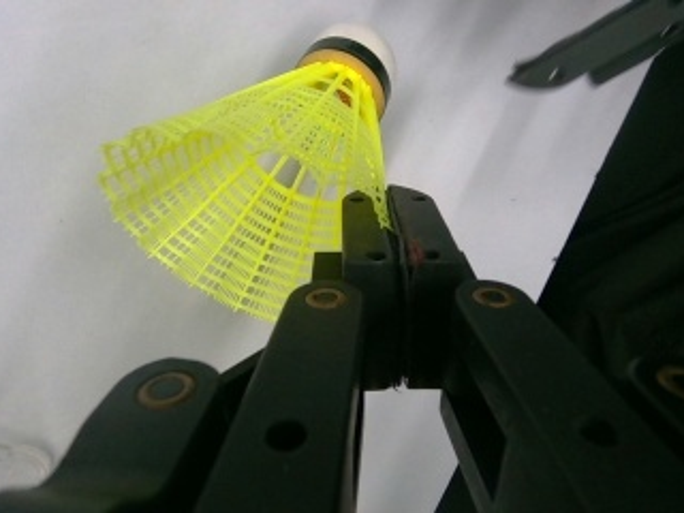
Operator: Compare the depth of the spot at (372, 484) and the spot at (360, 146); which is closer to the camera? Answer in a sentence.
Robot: When the spot at (372, 484) and the spot at (360, 146) are compared by distance to the camera, the closer is the spot at (360, 146).
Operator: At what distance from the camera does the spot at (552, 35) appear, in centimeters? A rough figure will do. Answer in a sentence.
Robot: The spot at (552, 35) sits 17 cm from the camera.
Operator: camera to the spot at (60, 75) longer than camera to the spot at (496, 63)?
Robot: no
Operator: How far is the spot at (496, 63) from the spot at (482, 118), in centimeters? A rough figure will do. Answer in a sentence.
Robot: The distance separating the spot at (496, 63) and the spot at (482, 118) is roughly 2 cm.
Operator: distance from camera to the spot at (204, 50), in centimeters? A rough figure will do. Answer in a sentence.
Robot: The camera sees the spot at (204, 50) at a depth of 14 cm.
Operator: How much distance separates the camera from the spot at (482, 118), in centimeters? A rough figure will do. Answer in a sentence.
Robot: The scene depth at the spot at (482, 118) is 17 cm.
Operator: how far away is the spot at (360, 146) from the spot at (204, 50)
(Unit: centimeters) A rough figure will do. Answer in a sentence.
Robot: The distance from the spot at (204, 50) to the spot at (360, 146) is 7 cm.
